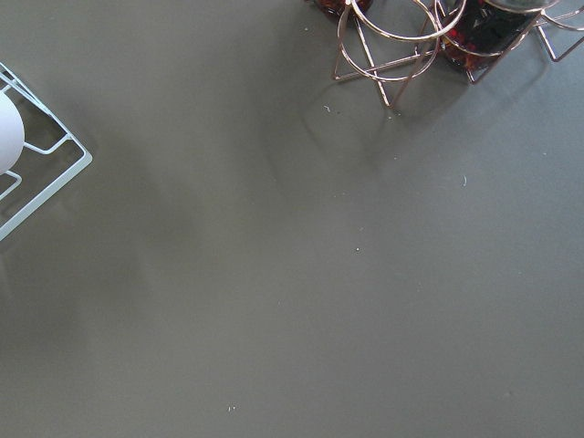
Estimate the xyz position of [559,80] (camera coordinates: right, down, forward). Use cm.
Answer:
(26.6, -14.0, 42.1)

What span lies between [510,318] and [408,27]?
0.295 meters

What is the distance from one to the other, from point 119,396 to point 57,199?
0.605ft

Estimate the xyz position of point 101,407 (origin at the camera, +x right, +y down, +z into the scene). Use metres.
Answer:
(-0.161, 0.157, 0.358)

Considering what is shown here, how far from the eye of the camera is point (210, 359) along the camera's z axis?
0.367m

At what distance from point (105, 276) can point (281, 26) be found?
291 mm

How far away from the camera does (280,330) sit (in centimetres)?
37.3

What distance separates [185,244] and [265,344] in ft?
0.375

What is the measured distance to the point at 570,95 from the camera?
419mm

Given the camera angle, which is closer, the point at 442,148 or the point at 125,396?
the point at 125,396

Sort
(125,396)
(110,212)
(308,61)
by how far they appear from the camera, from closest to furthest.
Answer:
(125,396) → (110,212) → (308,61)

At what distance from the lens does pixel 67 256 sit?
1.242ft

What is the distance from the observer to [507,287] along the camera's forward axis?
1.261ft

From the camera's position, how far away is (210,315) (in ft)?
1.225

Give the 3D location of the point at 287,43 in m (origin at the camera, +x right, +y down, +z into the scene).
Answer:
(-0.004, -0.176, 0.419)

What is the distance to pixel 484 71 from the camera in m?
0.407

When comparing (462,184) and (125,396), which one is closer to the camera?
(125,396)

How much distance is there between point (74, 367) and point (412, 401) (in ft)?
0.959

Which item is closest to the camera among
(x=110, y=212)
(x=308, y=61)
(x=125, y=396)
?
(x=125, y=396)

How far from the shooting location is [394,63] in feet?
1.362

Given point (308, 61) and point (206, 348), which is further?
point (308, 61)

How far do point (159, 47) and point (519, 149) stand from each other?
363 millimetres

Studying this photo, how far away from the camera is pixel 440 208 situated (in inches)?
15.56
